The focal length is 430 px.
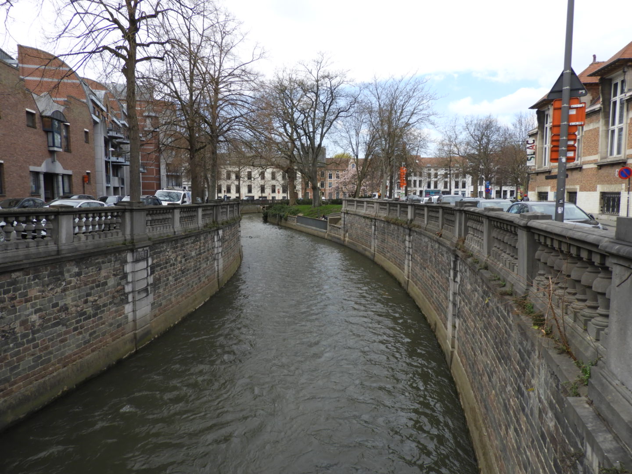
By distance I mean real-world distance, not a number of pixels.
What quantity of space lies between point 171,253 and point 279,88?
30.5 meters

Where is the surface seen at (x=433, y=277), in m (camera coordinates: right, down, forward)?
(3.39, 1.16, 12.34)

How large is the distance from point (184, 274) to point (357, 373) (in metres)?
6.57

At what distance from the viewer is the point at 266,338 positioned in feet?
37.1

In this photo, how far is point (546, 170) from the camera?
106ft

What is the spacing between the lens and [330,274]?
64.8 ft

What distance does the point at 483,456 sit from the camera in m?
5.90

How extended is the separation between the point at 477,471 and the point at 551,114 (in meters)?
32.6

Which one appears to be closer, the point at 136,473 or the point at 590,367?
the point at 590,367

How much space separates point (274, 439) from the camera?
6945 mm

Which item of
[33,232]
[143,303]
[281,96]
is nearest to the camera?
[33,232]

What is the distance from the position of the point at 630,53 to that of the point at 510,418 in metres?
25.5

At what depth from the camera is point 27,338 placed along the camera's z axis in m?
7.11

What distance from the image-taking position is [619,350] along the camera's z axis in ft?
8.98

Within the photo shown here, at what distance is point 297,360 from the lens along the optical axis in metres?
9.88

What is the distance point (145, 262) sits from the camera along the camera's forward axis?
1062cm

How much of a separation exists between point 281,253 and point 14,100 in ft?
57.8

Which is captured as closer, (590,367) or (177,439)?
(590,367)

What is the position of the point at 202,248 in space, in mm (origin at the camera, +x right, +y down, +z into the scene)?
(-4001, 410, 15070)

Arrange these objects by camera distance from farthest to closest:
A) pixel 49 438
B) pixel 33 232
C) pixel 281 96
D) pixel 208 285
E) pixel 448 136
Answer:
pixel 448 136
pixel 281 96
pixel 208 285
pixel 33 232
pixel 49 438

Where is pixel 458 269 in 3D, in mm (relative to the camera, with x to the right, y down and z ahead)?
(3069, 702, 9180)

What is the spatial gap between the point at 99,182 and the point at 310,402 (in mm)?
36751

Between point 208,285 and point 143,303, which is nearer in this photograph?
point 143,303
